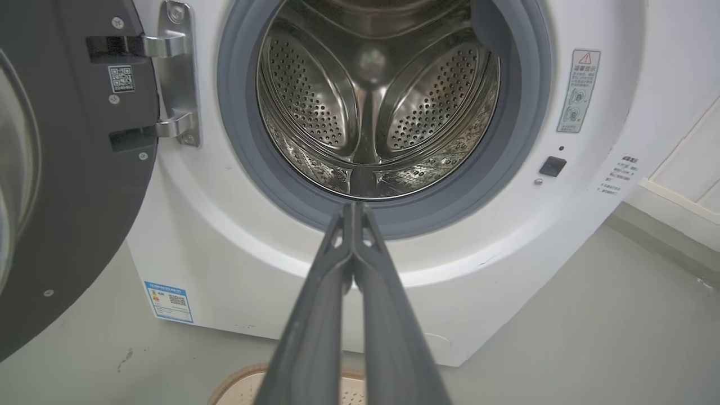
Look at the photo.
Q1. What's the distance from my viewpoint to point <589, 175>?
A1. Its depth is about 30.2cm.

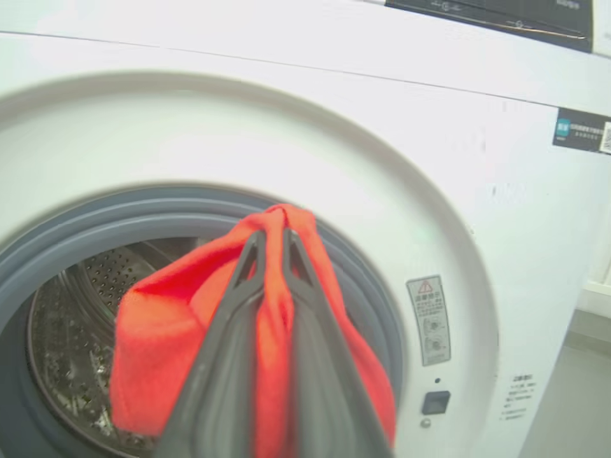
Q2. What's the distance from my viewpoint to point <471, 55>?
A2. Its depth is about 19.2cm.

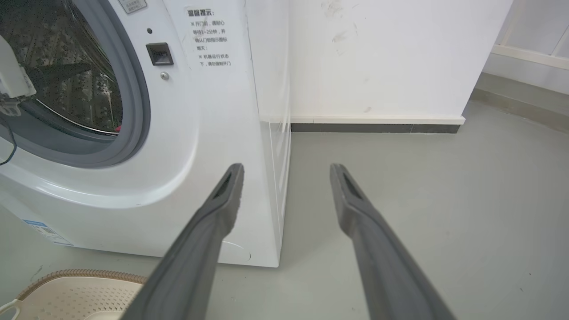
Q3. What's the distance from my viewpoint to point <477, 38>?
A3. Its depth is about 65.2cm.

